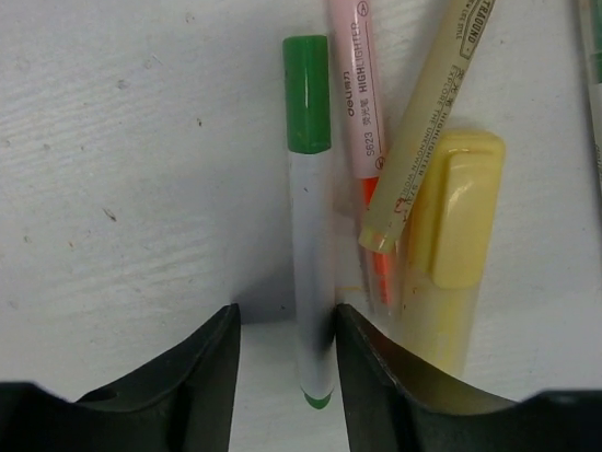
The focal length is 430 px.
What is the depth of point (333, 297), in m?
0.145
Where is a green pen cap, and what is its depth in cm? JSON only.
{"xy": [305, 54], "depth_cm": 11.4}
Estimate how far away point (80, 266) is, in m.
0.145
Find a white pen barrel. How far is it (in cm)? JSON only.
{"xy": [310, 171], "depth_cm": 12.5}
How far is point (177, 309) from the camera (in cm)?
15.1
